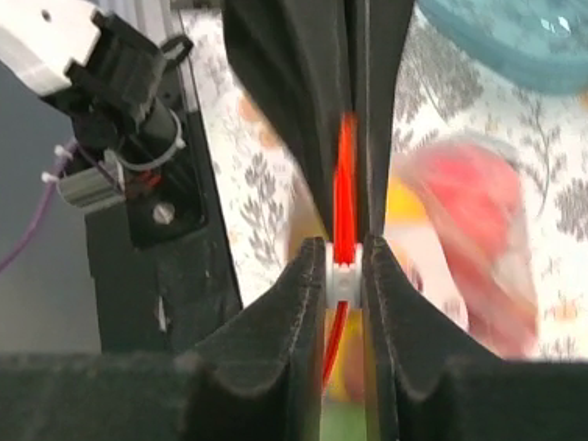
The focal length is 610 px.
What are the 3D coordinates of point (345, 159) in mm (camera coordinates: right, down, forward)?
(12, -15, 146)

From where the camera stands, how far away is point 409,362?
0.247 feet

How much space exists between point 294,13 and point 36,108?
1.916 ft

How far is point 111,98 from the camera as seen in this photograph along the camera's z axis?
45.9 cm

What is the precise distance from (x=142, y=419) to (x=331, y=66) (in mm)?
120

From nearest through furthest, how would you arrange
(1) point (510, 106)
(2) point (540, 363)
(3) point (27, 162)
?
(2) point (540, 363) → (1) point (510, 106) → (3) point (27, 162)

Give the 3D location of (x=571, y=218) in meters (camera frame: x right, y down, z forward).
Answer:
(0.211, -0.001, 0.448)

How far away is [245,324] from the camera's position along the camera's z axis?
9.3 centimetres

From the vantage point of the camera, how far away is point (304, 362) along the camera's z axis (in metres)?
0.08

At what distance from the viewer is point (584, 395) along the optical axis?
0.105 feet

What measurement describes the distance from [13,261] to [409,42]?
1.358 ft

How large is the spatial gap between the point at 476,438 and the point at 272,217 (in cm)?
49.2

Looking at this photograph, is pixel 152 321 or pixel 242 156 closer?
pixel 152 321

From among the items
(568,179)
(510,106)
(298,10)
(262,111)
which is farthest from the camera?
(510,106)

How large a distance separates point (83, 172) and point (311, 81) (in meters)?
0.49

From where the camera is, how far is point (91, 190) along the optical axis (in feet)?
1.93

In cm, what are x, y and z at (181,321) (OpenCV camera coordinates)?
(-8.9, 8.0, 51.0)

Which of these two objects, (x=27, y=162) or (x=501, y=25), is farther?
(x=27, y=162)

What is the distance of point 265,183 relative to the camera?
0.54m

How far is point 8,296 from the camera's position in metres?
0.57

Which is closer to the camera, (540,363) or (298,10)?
(540,363)

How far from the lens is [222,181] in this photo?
0.55 metres

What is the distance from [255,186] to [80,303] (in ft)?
0.58
